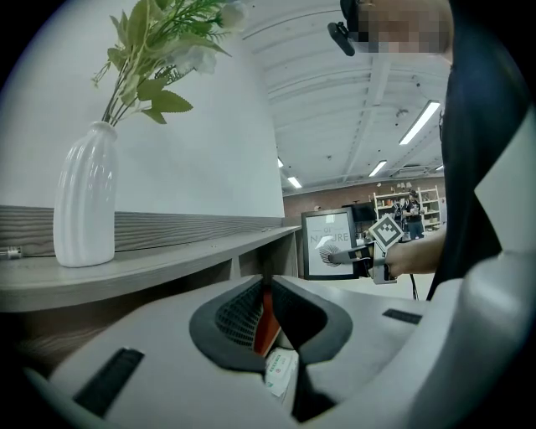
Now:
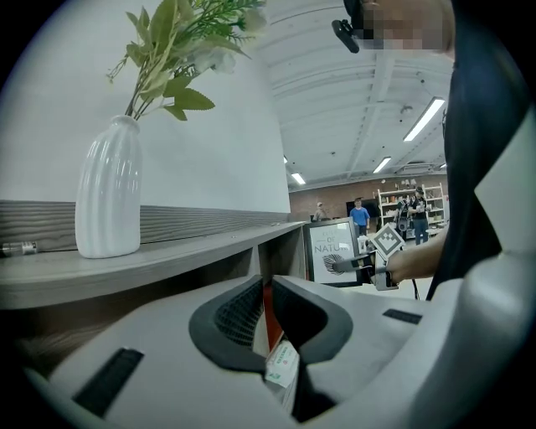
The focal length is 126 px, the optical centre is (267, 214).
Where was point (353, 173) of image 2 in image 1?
[348, 177]
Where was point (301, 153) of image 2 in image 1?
[297, 157]
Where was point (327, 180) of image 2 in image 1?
[323, 184]
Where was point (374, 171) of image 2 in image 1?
[370, 174]
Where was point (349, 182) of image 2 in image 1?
[345, 185]
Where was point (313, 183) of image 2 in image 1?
[309, 187]
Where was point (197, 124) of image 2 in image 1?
[182, 127]
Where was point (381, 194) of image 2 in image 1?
[377, 198]
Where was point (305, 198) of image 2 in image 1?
[300, 201]
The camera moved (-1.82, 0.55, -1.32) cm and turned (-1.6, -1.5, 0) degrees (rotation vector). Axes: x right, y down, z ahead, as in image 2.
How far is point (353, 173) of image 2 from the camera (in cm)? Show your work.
In image 1: (348, 177)
Lens distortion: too large to triangulate
Depth ≈ 371.6 cm
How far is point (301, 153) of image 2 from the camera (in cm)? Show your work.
In image 1: (297, 157)
Lens distortion: small
With the camera's turn undone = (297, 157) rotated by (1.6, 1.5, 0) degrees = (301, 152)
Shift in y = 152 - 153 = -1 px, too small to triangulate
Depth ≈ 304.3 cm
